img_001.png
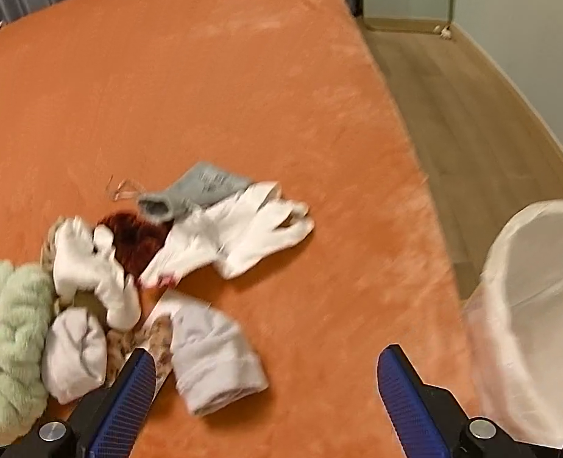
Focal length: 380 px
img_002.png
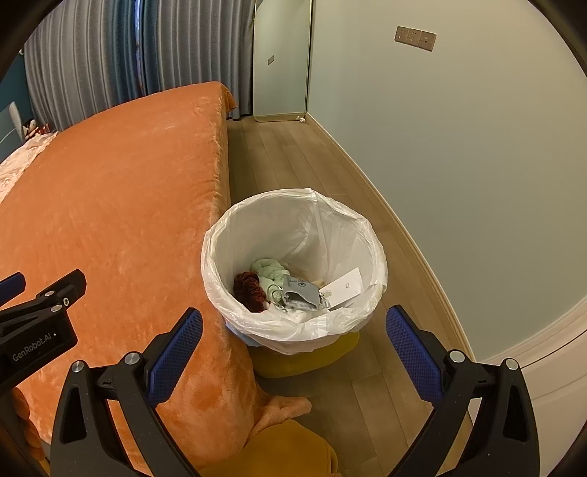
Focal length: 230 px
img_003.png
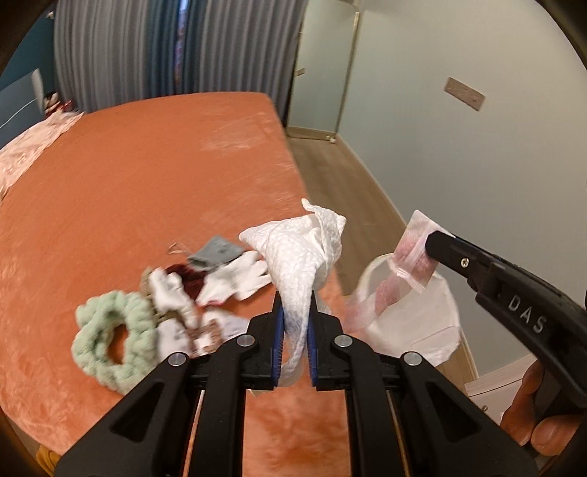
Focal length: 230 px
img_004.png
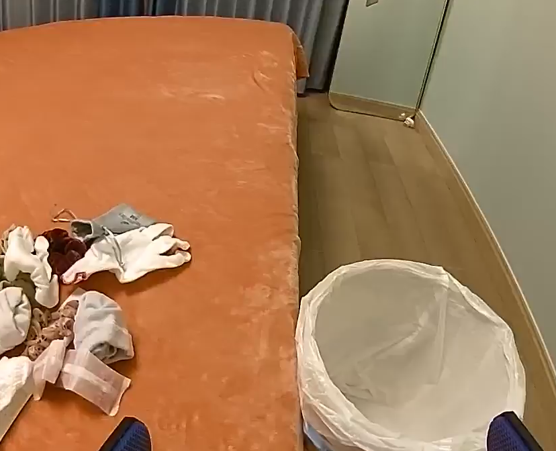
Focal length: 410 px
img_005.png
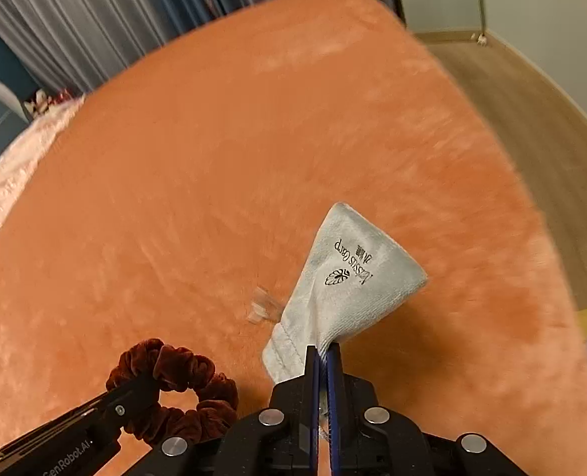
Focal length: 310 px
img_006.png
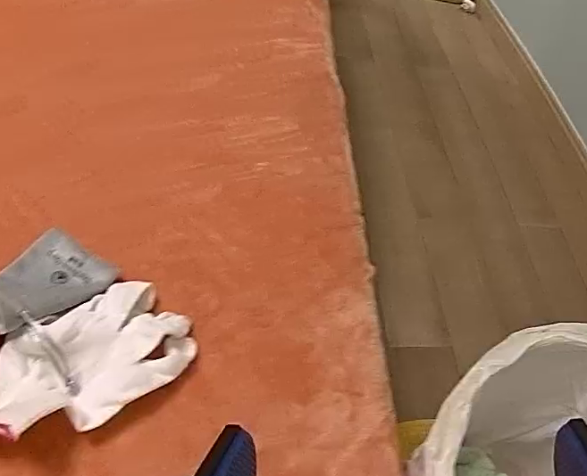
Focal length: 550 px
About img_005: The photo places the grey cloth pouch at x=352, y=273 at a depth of 13.4 cm.
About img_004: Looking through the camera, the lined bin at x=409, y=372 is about 53.5 cm away.
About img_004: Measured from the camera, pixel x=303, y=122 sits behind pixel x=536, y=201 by 80.7 cm.
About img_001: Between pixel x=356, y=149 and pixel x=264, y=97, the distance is 15.1 cm.
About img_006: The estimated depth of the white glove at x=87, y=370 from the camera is 29.9 cm.
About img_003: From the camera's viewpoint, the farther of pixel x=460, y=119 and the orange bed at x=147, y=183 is pixel x=460, y=119.
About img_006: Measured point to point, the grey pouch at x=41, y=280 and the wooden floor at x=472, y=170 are 109.9 cm apart.
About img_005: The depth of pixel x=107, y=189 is 48.1 cm.
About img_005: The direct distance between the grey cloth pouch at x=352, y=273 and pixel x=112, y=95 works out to 124.7 cm.
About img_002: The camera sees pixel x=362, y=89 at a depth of 104.5 cm.
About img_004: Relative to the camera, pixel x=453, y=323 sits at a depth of 47.6 cm.
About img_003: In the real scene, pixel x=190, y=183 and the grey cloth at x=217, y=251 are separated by 24.3 cm, point to point.
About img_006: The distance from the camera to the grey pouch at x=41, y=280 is 35.2 cm.
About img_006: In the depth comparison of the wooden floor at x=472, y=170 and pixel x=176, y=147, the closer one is pixel x=176, y=147.
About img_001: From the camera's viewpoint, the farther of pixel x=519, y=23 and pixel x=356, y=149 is pixel x=519, y=23.
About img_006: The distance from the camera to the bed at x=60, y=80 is 49.8 cm.
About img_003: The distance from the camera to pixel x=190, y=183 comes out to 54.0 cm.
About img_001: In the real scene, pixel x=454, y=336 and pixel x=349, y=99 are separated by 31.9 cm, point to point.
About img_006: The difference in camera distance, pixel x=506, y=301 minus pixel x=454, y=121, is -35.4 cm.
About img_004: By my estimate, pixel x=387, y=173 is 168.3 cm from the camera.
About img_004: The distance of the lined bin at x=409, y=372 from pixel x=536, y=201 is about 91.0 cm.
